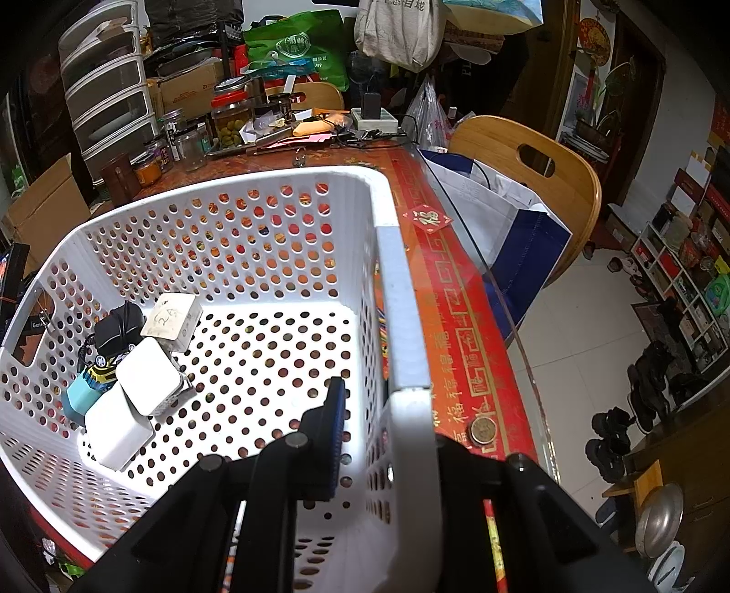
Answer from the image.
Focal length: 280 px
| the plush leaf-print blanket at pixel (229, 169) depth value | not in the image |
